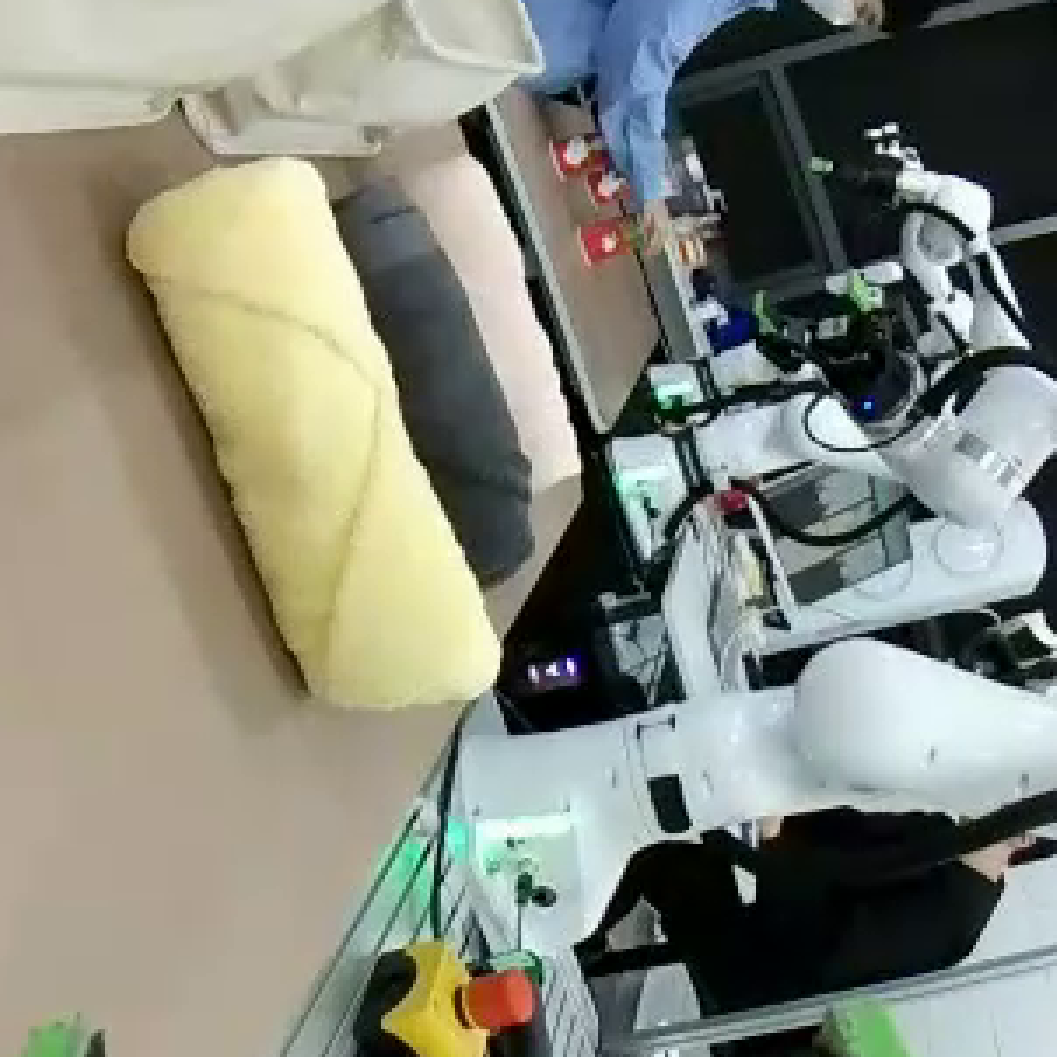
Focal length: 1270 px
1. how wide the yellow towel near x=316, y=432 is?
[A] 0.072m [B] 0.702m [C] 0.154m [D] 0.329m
[A] 0.072m
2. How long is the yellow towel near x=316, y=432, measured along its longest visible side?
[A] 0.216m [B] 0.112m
[A] 0.216m
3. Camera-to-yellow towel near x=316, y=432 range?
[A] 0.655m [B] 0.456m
[B] 0.456m
